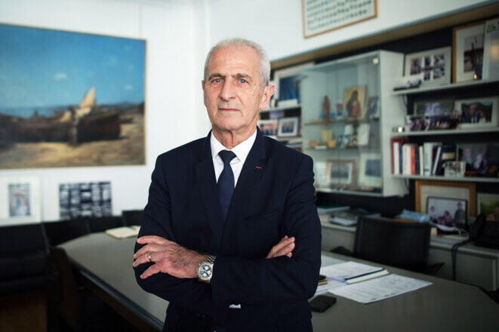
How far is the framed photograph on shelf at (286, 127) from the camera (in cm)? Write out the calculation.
Endpoints: (278, 127), (298, 127)
Real span ≈ 24.4 cm
Span in the image = 298 − 278 = 20 px
Focal length ≈ 410 px
Depth = focal length × real span ÷ span in the image = 410 × 24.4 ÷ 20 = 500.2 cm
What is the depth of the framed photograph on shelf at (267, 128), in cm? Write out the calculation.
Endpoints: (257, 125), (278, 125)
Real span ≈ 26.0 cm
Span in the image = 278 − 257 = 21 px
Depth = focal length × real span ÷ span in the image = 410 × 26.0 ÷ 21 = 507.6 cm
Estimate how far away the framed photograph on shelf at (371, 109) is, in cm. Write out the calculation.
Endpoints: (372, 95), (372, 119)
Real span ≈ 22.3 cm
Span in the image = 119 − 95 = 24 px
Depth = focal length × real span ÷ span in the image = 410 × 22.3 ÷ 24 = 381.0 cm
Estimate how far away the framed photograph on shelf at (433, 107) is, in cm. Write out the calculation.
Endpoints: (413, 108), (453, 106)
Real span ≈ 35.3 cm
Span in the image = √((453 − 413)² + (108 − 106)²) = 40 px
Depth = focal length × real span ÷ span in the image = 410 × 35.3 ÷ 40 = 361.8 cm
